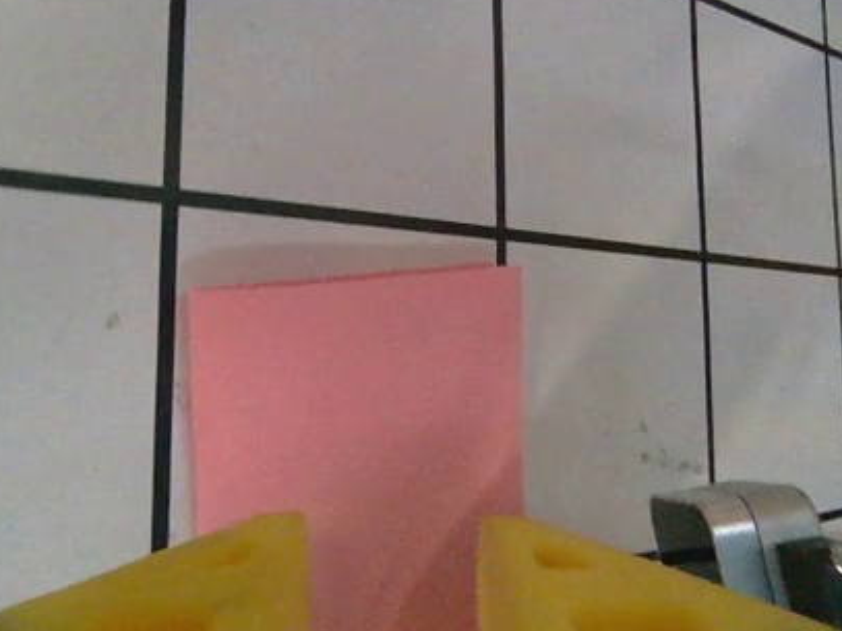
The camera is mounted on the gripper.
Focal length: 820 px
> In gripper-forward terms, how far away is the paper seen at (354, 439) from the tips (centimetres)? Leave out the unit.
9
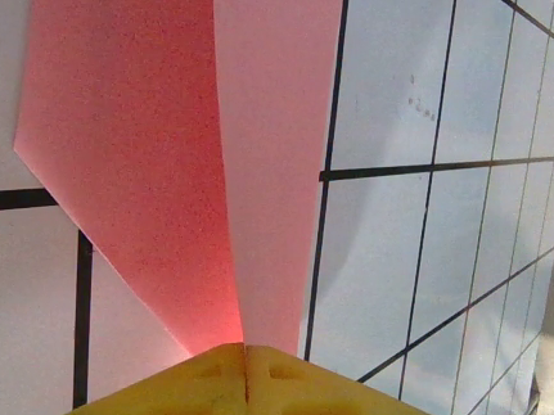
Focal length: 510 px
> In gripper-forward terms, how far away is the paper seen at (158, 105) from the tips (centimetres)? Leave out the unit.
5
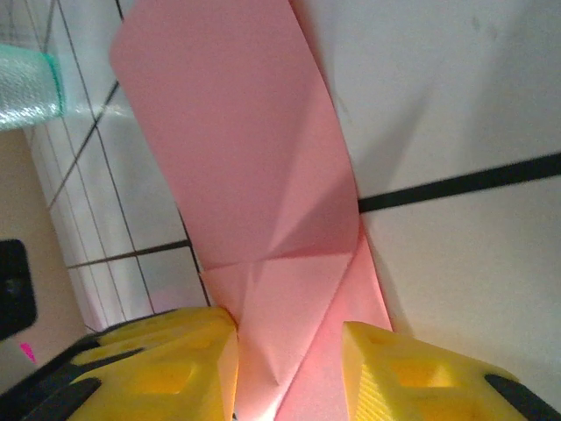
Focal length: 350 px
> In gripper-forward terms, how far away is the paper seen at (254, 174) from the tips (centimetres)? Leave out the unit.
5
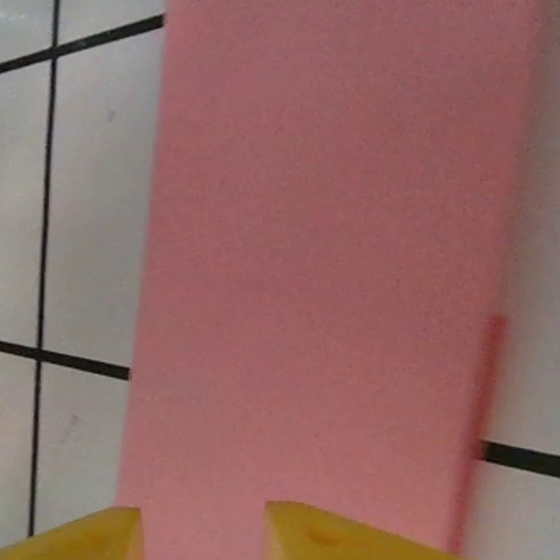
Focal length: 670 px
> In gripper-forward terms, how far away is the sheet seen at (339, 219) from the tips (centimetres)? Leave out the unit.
7
